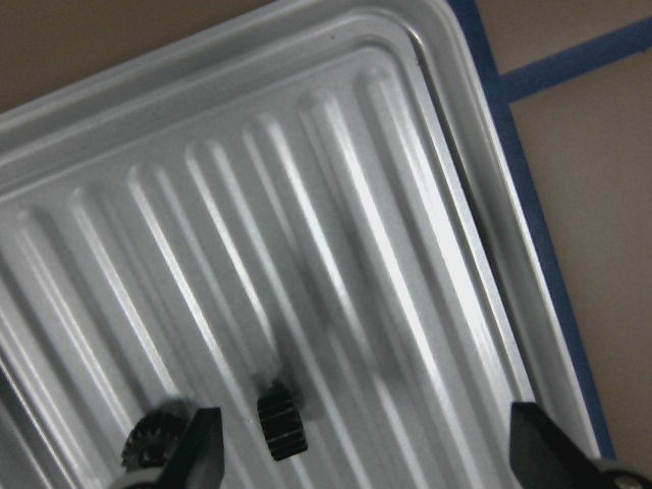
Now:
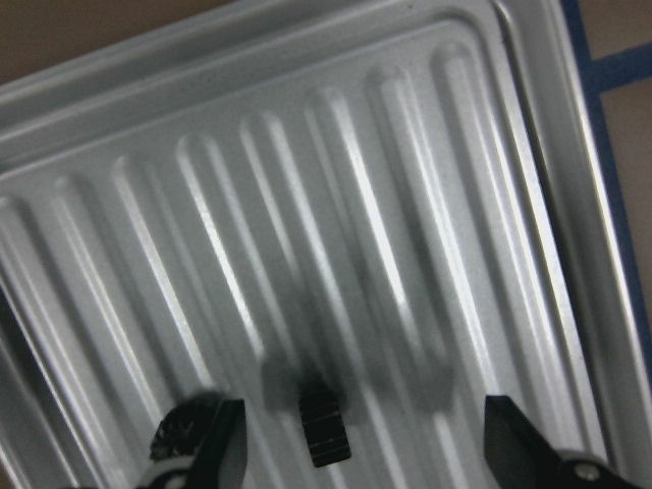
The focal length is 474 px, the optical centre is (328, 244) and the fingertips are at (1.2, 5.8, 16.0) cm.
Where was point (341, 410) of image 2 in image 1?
[298, 406]
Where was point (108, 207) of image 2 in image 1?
[68, 235]
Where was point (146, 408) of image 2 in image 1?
[116, 419]
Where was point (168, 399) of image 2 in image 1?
[137, 410]
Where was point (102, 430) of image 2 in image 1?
[77, 443]
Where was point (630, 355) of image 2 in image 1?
[554, 337]
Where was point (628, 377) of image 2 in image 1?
[554, 358]
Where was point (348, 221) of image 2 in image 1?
[292, 233]
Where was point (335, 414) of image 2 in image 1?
[290, 410]
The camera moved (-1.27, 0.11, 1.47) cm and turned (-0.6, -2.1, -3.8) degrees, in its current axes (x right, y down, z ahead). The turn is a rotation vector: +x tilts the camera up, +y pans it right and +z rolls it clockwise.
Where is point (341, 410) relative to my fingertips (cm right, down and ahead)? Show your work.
Match in image 1: (298, 406)
Lens distortion: small
With the camera's turn undone = (298, 406) rotated by (0.6, 2.1, 3.8) degrees = (305, 398)
Disparity in x = 305 - 341 = -36 px
Pixels from centre = 305 - 328 = -23 px
Depth = (focal length * move right - pixels from centre * move ahead) / disparity = (474 * (-1.27) - (-23) * 1.47) / (-36) = (-601.98 - (-33.81)) / (-36) = -568.17 / (-36) = 15.8 cm
Right of the camera = (x - centre x) * depth / focal length = (341 - 328) * 15.8 / 474 = 0.4 cm
Down from the camera = (y - centre y) * depth / focal length = (410 - 244) * 15.8 / 474 = 5.5 cm
Offset = (right, down, depth) - fingertips = (0.4, 5.5, 15.8) - (1.2, 5.8, 16.0) = (-0.8, -0.3, -0.2) cm
Between the fingers? yes
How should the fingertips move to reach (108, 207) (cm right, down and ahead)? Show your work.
Match in image 1: (68, 235)
Lens distortion: small
With the camera's turn undone = (68, 235) rotated by (0.6, 2.1, 3.8) degrees = (91, 214)
Disparity in x = 91 - 108 = -17 px
Pixels from centre = 91 - 328 = -237 px
Depth = (focal length * move right - pixels from centre * move ahead) / disparity = (474 * (-1.27) - (-237) * 1.47) / (-17) = (-601.98 - (-348.39)) / (-17) = -253.59 / (-17) = 14.9 cm
Right of the camera = (x - centre x) * depth / focal length = (108 - 328) * 14.9 / 474 = -6.9 cm
Down from the camera = (y - centre y) * depth / focal length = (207 - 244) * 14.9 / 474 = -1.2 cm
Offset = (right, down, depth) - fingertips = (-6.9, -1.2, 14.9) - (1.2, 5.8, 16.0) = (-8.1, -7.0, -1.1) cm
Between the fingers? no
